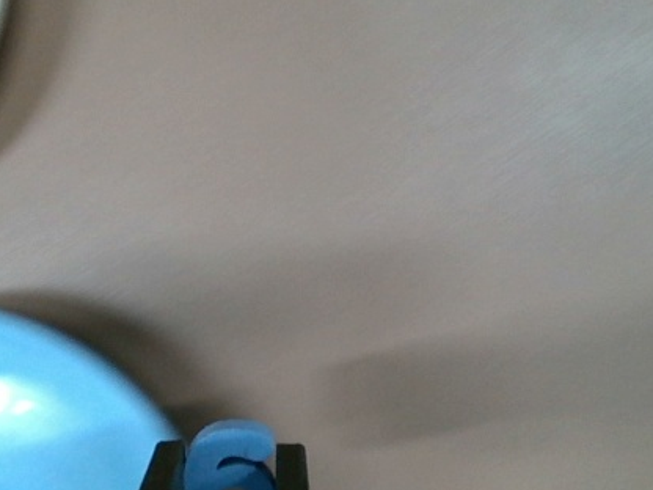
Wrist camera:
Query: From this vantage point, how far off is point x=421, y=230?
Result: 20 centimetres
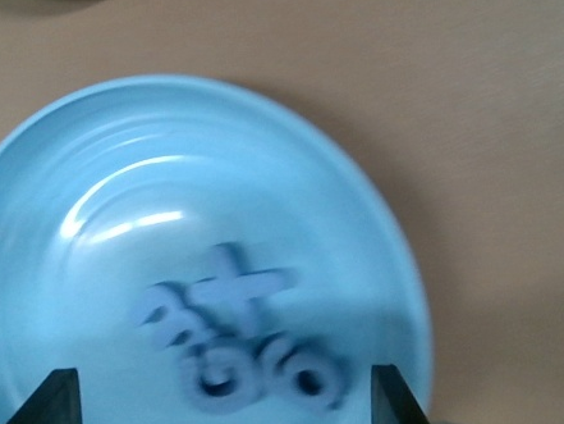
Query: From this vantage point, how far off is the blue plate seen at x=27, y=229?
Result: 21 centimetres
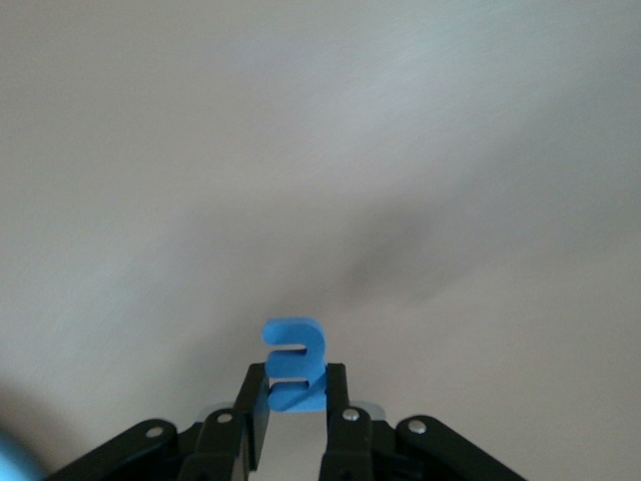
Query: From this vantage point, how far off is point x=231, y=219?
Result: 21 centimetres
